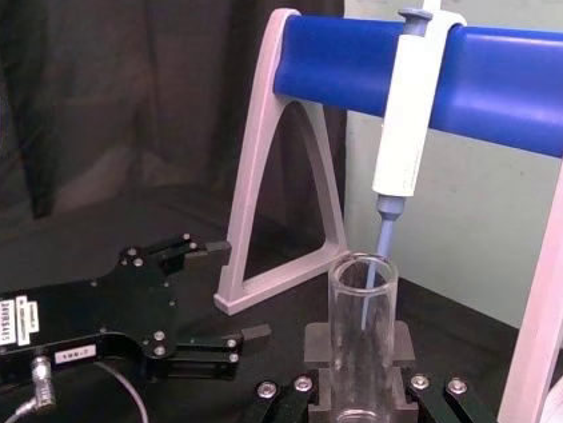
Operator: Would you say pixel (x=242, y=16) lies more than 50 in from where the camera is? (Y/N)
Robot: N
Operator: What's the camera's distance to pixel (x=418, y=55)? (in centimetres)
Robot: 31.3 cm
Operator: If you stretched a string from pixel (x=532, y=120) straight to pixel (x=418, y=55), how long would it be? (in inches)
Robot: 3.1 in
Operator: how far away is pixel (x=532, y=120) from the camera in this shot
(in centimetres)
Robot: 28.9 cm
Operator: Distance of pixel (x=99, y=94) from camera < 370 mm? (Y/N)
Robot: N
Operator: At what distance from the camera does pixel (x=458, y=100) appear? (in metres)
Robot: 0.325 m
